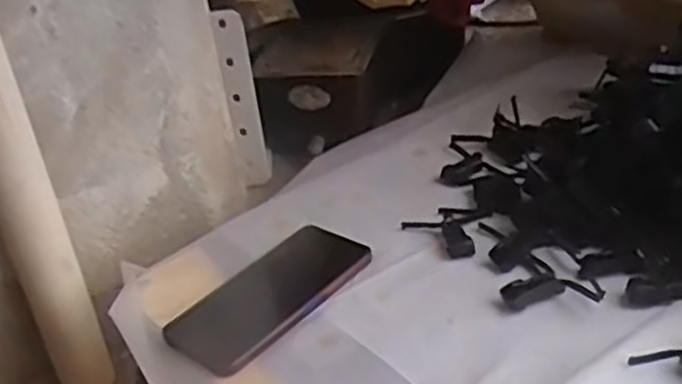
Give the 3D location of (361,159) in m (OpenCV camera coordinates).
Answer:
(0.021, -0.032, 0.776)

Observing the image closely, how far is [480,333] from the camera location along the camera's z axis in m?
0.538

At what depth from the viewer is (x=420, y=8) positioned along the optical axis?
88.7cm

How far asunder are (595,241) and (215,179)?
369 millimetres

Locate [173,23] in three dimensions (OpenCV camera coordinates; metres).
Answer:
(-0.145, -0.146, 0.675)

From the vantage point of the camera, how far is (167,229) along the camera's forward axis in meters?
0.761

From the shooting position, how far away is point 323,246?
638 millimetres

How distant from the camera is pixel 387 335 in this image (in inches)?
21.41

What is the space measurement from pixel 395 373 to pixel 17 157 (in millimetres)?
332

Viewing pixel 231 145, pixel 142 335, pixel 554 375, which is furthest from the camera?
pixel 231 145

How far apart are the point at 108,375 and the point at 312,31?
17.12 inches

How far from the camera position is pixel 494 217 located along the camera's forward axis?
648mm

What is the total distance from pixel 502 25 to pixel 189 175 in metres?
0.592

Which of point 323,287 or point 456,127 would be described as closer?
point 323,287

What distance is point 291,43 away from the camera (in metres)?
0.870

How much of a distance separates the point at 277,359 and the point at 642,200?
0.301m

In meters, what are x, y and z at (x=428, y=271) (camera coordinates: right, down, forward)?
(0.070, 0.064, 0.608)

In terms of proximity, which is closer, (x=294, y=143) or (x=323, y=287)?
(x=323, y=287)

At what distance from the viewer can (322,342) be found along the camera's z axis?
54.8cm

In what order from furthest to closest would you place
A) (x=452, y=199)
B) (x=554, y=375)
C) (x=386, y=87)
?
(x=386, y=87)
(x=452, y=199)
(x=554, y=375)

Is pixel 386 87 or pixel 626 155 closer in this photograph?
pixel 626 155

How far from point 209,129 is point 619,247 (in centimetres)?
38.5

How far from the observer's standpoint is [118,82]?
0.658 m
